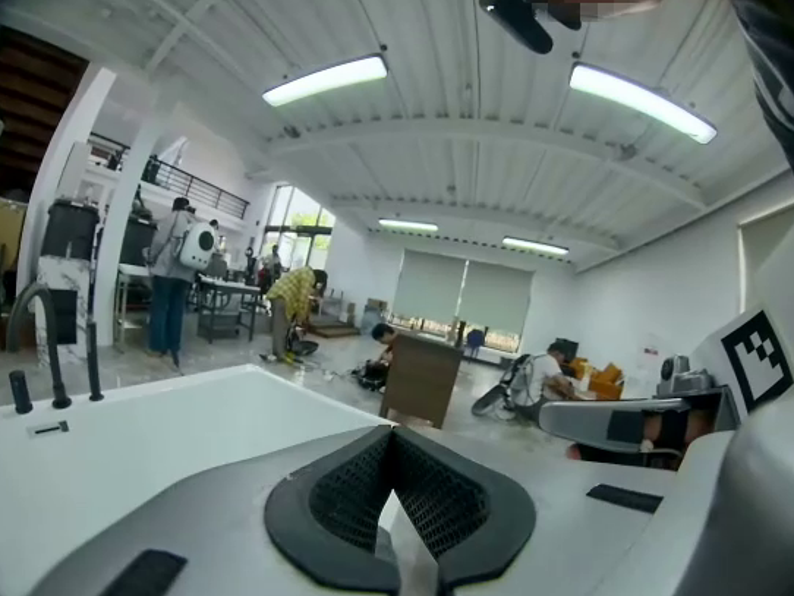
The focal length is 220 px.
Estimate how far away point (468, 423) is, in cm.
195.3
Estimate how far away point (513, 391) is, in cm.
218.8
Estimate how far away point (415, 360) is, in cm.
150.2
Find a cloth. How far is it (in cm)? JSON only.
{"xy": [298, 284], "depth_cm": 228.9}
